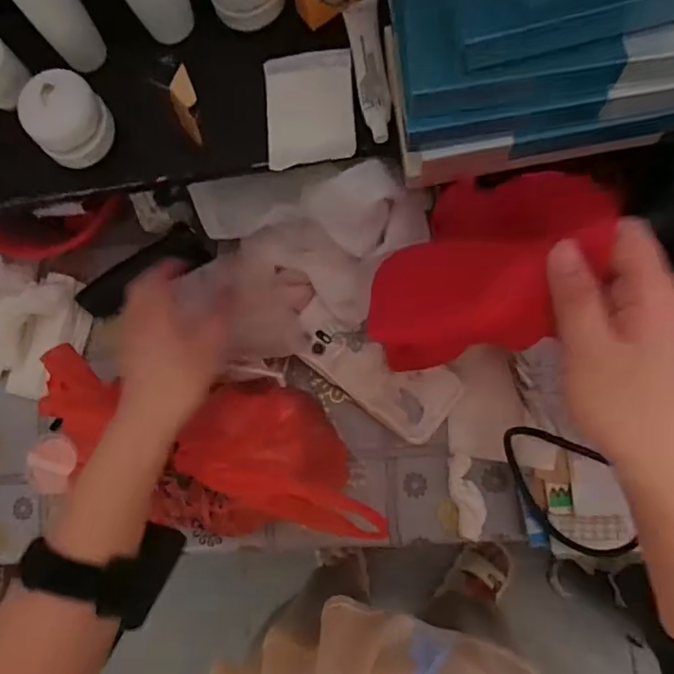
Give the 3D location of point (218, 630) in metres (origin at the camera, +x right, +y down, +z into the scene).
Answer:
(-0.273, 0.682, 1.170)

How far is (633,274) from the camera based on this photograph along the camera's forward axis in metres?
0.25

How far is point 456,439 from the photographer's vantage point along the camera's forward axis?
51.5cm

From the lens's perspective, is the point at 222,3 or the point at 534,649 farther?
the point at 534,649

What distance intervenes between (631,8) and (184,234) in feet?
1.26

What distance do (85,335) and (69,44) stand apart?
0.26 metres

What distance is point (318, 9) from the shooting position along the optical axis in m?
0.46

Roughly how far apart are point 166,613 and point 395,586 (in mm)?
522

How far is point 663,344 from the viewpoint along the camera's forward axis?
241mm

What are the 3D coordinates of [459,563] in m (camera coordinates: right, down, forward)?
(0.253, 0.477, 1.097)

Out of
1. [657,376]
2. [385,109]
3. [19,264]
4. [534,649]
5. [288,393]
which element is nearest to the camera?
[657,376]

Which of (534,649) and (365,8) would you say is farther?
(534,649)

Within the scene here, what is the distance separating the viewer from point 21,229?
59.0cm

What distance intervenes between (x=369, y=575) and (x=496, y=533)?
30.04 inches

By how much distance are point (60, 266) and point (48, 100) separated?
0.679ft

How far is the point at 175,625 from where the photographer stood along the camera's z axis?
1148 mm

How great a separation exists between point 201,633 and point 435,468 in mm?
945

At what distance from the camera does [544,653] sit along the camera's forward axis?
1014 mm

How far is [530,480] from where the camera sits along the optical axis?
0.48 m

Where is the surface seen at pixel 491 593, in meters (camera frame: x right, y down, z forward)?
(0.308, 0.519, 1.055)

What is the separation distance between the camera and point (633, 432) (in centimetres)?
24.0

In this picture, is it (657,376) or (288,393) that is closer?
(657,376)

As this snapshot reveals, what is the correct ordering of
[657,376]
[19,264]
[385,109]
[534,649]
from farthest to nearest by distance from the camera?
1. [534,649]
2. [19,264]
3. [385,109]
4. [657,376]
